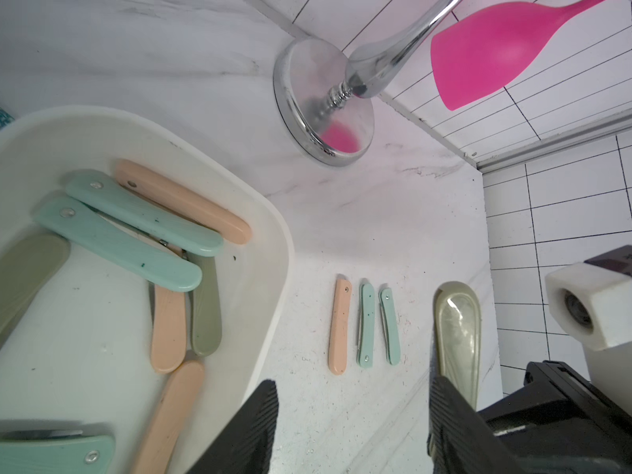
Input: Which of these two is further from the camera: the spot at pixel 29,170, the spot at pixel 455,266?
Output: spot at pixel 455,266
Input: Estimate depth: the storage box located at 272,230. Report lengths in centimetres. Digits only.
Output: 21.9
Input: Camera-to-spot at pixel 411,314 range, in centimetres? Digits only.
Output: 41.0
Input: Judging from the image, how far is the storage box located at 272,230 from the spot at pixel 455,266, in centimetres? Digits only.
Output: 44.9
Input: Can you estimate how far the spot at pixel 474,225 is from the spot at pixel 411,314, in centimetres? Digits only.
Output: 34.1
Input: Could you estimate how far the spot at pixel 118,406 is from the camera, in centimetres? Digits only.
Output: 19.0
